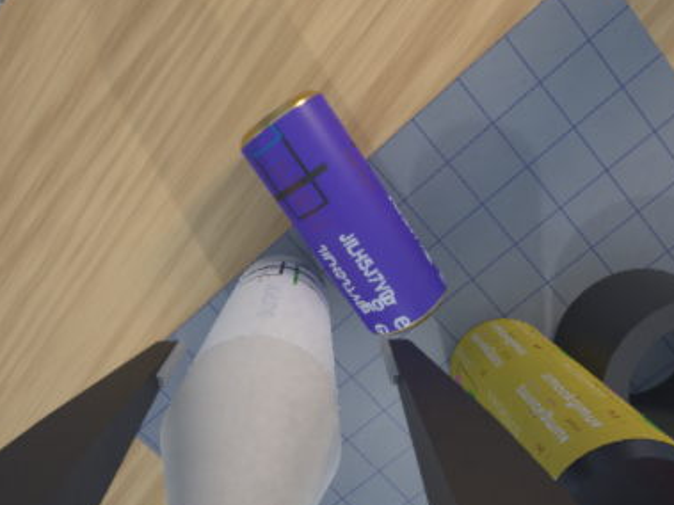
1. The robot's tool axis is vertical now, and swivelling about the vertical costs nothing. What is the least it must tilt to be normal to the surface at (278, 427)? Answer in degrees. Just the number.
66
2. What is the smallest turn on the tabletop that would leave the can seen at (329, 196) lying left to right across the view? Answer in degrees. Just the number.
56
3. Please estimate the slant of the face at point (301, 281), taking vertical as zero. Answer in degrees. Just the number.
0
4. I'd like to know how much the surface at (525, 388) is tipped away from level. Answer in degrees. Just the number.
90
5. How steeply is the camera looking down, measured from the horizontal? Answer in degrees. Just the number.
75
